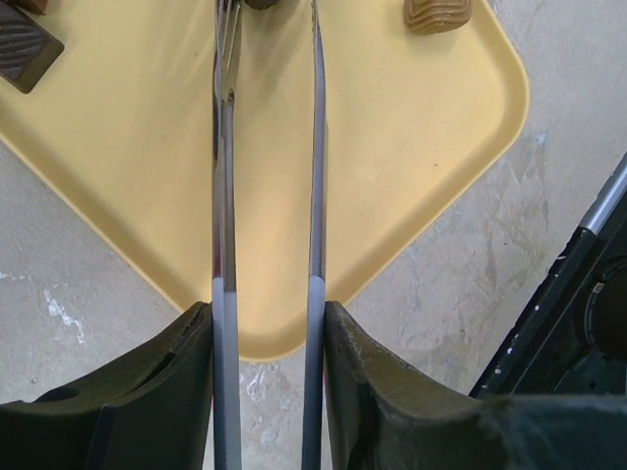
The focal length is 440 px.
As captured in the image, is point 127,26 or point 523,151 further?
point 523,151

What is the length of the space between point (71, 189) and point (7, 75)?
5.1 centimetres

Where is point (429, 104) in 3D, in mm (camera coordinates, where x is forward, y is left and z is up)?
(240, -63, 71)

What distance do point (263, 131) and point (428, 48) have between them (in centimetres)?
10.1

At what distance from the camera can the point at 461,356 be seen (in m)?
0.276

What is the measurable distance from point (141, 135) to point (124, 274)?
67 millimetres

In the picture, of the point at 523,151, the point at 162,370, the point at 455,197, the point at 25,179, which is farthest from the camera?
the point at 523,151

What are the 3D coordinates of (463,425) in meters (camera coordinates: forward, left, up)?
(0.038, -0.013, -0.016)

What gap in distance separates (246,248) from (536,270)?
0.188m

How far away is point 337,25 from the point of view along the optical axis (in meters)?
0.219

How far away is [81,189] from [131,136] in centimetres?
3.3

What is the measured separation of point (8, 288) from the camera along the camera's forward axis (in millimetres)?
191

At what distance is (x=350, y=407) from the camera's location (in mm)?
79

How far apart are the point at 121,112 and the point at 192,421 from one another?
14.8cm

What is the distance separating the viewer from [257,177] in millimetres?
218

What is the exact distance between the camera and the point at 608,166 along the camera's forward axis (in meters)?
0.291

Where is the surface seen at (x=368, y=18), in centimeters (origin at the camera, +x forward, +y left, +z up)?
(22.3, -2.8, 11.0)

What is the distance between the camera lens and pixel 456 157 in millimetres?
251

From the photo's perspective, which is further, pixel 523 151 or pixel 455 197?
pixel 523 151

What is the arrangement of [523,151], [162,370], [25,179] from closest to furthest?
[162,370]
[25,179]
[523,151]

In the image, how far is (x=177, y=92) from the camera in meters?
0.200

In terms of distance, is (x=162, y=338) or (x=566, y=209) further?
(x=566, y=209)

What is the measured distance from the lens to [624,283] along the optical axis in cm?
26.7
